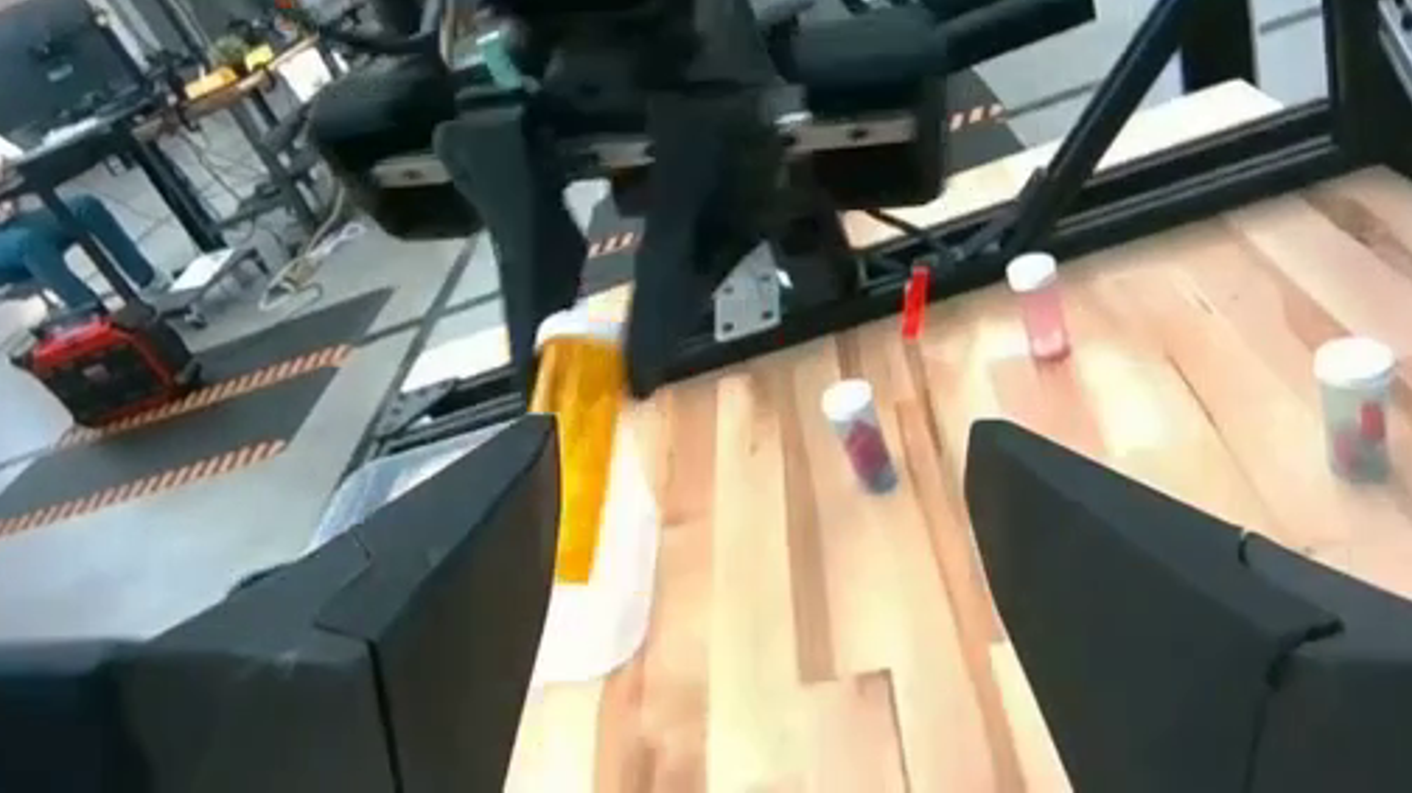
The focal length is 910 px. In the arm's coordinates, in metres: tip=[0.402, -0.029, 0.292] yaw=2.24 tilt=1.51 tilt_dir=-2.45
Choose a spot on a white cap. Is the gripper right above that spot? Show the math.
White cap: at (1354, 360)
Where the gripper would land: below the picture
Gap right in the picture ≈ 0.210 m
Gap up in the picture ≈ 0.237 m
Picture right, in the arm's axes = (cos(yaw), sin(yaw)) = (cos(2.24), sin(2.24)) = (-0.620, 0.784)
Picture up, in the arm's axes = (-sin(yaw), cos(yaw)) = (-0.784, -0.620)
Move = gap right × picture right + gap up × picture up = 0.210 × (-0.620, 0.784) + 0.237 × (-0.784, -0.620) = (-0.316, 0.018) m
New position = tip + move = (0.402, -0.029) + (-0.316, 0.018) = (0.086, -0.011) m
Length of the move = √((-0.316)² + 0.018²) = 0.317 m
Lined up (within 0.02 m)? 0.317 ≥ 0.02, so no
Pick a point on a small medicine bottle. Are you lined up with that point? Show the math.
Small medicine bottle: at (1029, 270)
Where the gripper would land: below the picture
Gap right in the picture ≈ 0.127 m
Gap up in the picture ≈ 0.385 m
Picture right, in the arm's axes = (cos(yaw), sin(yaw)) = (cos(2.24), sin(2.24)) = (-0.620, 0.784)
Picture up, in the arm's axes = (-sin(yaw), cos(yaw)) = (-0.784, -0.620)
Move = gap right × picture right + gap up × picture up = 0.127 × (-0.620, 0.784) + 0.385 × (-0.784, -0.620) = (-0.381, -0.139) m
New position = tip + move = (0.402, -0.029) + (-0.381, -0.139) = (0.021, -0.168) m
Length of the move = √((-0.381)² + (-0.139)²) = 0.406 m
Lined up (within 0.02 m)? 0.406 ≥ 0.02, so no
